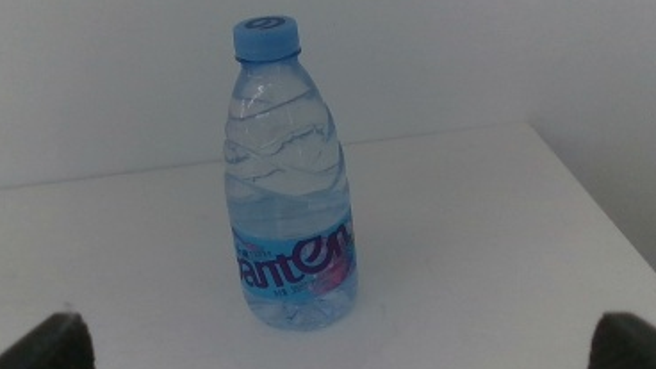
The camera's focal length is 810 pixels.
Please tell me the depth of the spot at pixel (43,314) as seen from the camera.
47.3 cm
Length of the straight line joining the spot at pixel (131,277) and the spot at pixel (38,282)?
6.0 cm
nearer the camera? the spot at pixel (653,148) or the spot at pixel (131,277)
the spot at pixel (131,277)
